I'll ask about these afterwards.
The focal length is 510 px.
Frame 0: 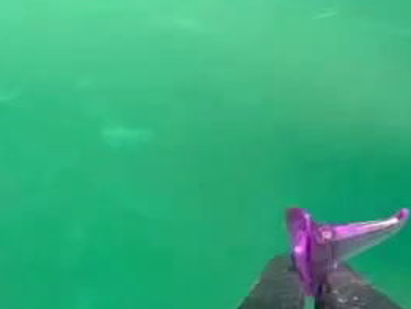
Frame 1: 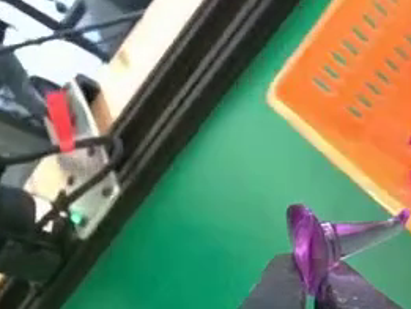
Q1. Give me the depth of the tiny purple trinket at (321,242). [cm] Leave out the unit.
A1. 9.5

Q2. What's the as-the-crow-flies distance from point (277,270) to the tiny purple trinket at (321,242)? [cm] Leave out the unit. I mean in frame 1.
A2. 1.0

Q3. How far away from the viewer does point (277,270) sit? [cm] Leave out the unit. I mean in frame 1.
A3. 9.5

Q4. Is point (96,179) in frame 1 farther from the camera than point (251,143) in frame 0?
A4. yes

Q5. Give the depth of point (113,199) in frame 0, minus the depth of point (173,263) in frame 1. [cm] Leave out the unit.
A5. -17.8

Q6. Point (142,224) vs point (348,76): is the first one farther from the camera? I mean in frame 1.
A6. yes

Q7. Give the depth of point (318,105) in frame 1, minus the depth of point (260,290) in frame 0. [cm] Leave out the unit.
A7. 15.4

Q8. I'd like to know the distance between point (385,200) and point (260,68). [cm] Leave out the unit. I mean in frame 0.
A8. 4.3

